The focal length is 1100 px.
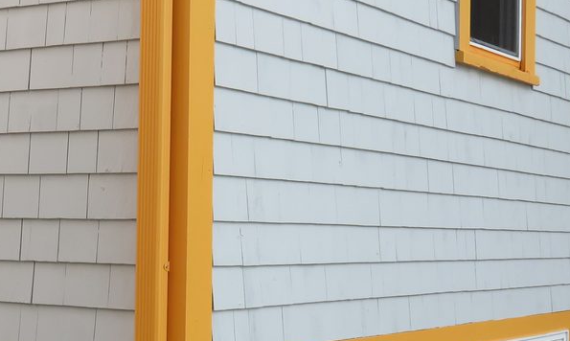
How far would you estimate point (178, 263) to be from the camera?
3623 mm

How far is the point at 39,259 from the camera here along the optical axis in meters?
3.90

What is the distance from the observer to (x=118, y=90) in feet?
12.4

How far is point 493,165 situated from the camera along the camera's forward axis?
238 inches

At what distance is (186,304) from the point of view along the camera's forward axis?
3604 mm

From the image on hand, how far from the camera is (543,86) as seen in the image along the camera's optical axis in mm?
6697

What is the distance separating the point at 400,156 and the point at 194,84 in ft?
5.44

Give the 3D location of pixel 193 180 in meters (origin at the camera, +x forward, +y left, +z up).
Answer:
(3.67, 0.30, -0.03)

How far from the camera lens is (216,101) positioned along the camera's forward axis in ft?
12.6

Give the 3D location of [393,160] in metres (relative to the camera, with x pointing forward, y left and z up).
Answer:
(5.04, -0.47, 0.04)

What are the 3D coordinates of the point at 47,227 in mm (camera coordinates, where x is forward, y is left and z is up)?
(3891, 851, -204)

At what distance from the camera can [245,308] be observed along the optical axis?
13.0ft

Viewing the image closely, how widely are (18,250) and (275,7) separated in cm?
133

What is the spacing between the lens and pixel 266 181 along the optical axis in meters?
4.13
